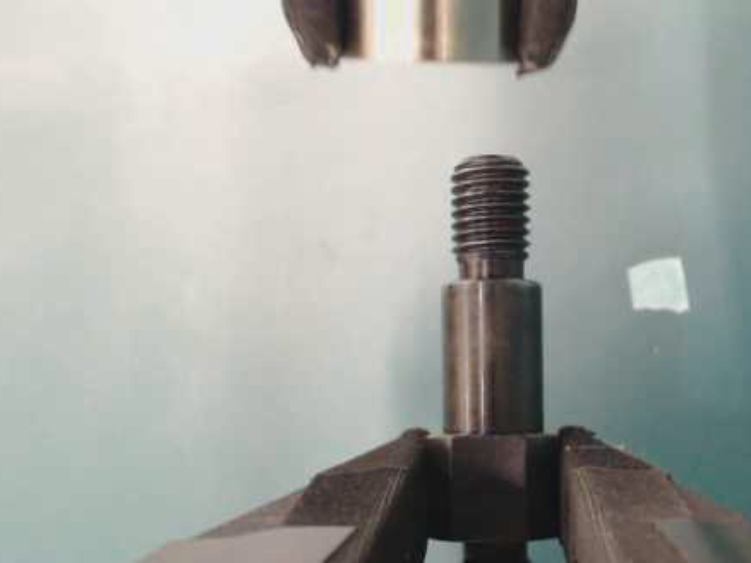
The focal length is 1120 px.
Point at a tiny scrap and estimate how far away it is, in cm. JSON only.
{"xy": [659, 284], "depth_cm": 25.3}
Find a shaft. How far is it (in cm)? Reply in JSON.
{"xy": [491, 361], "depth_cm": 15.3}
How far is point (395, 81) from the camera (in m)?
0.285
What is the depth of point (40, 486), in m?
0.255
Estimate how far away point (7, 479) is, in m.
0.257
